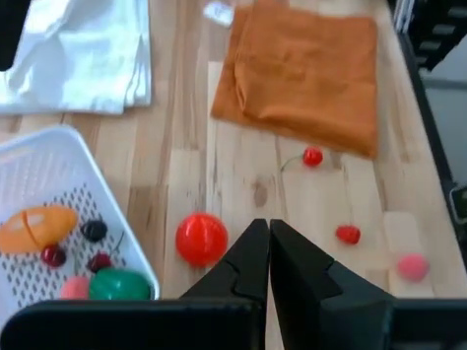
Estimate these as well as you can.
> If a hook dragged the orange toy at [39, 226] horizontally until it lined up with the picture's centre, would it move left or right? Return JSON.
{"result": "right"}
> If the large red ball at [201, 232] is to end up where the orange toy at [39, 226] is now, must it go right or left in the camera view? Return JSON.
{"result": "left"}
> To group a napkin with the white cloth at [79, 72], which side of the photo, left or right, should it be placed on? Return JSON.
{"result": "left"}
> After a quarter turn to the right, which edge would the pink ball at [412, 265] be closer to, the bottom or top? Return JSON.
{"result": "bottom"}
